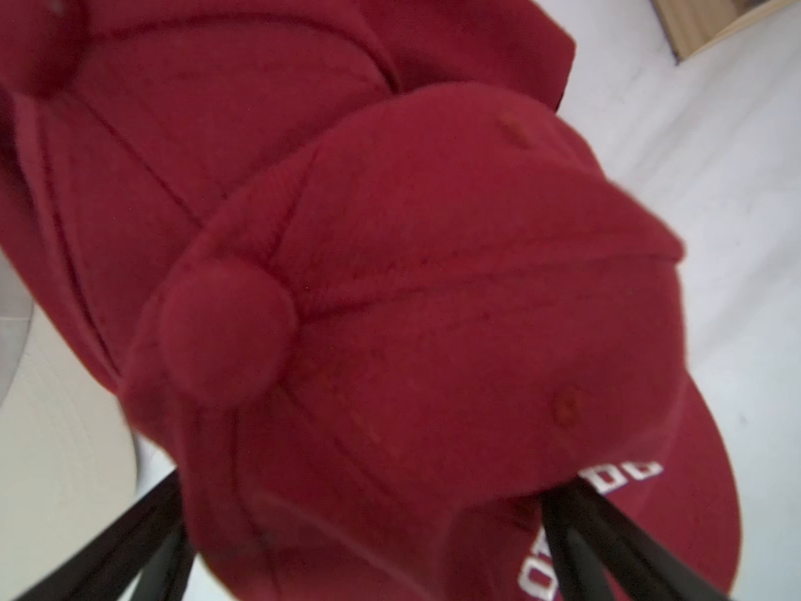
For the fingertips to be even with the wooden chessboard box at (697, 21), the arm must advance 9.9 centimeters.
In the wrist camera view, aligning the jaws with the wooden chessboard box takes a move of 12.7 centimeters to the right and 11.6 centimeters up.
